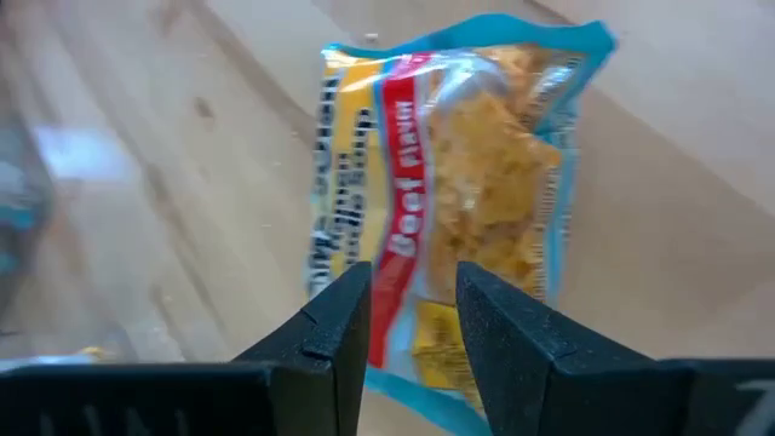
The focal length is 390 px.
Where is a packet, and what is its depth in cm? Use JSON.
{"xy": [445, 151], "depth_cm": 11.9}
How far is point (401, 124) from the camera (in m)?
0.128
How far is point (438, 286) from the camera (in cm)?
12.4
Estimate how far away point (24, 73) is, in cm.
39.8
